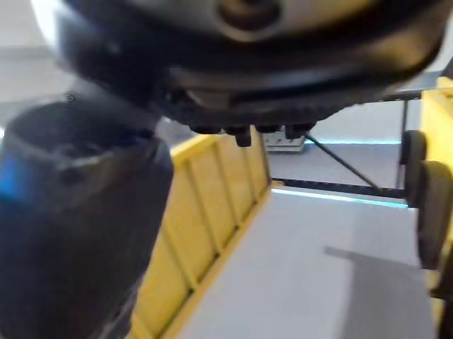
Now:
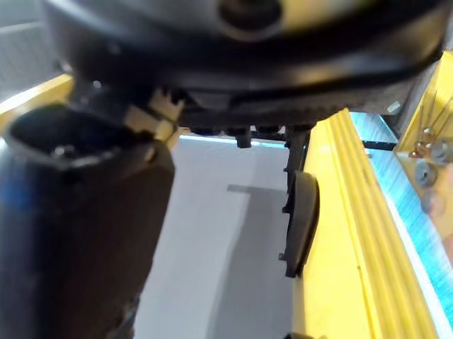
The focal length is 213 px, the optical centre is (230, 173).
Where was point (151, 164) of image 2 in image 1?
on the gripper
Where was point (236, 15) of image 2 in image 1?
on the gripper
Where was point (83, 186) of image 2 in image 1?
on the gripper
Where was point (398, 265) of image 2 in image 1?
out of view
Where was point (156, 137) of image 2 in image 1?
on the gripper
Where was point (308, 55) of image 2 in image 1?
on the gripper
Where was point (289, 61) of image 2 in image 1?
on the gripper
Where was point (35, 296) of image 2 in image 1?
on the gripper
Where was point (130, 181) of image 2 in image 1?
on the gripper
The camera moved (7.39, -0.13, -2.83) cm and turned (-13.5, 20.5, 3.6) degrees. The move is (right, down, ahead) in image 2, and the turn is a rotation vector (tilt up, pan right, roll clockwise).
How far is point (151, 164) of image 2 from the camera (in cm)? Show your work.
Match in image 1: it moves with the camera, so can't triangulate
Depth by eye ~ 5.6 cm
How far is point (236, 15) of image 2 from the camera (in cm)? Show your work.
Match in image 1: it moves with the camera, so can't triangulate
Depth by eye ~ 4.0 cm
